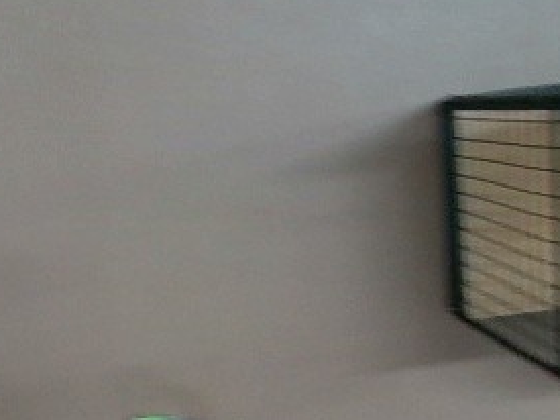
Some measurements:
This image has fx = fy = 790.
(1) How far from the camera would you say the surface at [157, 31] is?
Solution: Around 20.8 inches
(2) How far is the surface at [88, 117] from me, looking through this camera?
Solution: Around 20.8 inches
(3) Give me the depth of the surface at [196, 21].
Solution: Around 21.0 inches
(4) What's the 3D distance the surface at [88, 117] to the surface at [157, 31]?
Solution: Around 2.9 inches
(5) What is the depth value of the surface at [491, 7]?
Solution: Around 22.5 inches
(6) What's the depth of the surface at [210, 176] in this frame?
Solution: Around 21.6 inches
